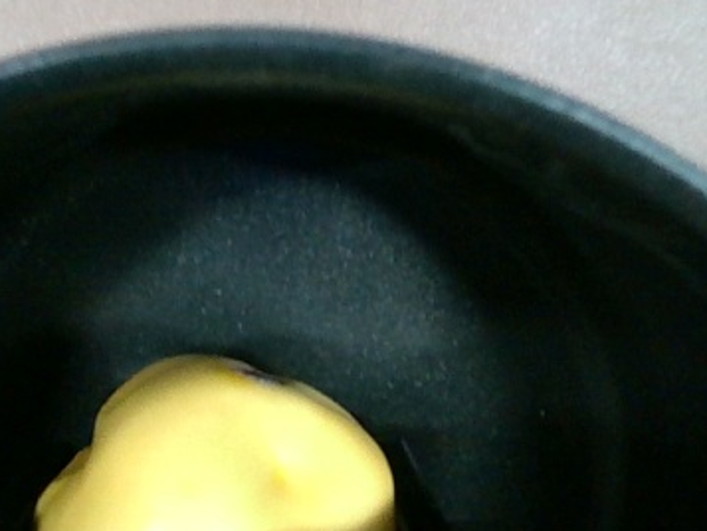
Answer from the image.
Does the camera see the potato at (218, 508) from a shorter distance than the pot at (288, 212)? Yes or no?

yes

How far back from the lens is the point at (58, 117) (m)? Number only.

0.100

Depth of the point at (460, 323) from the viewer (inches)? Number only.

6.6

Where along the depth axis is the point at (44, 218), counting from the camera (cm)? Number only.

15.7

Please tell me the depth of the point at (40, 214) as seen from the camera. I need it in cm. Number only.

15.6

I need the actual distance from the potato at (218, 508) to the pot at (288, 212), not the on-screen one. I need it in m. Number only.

0.063

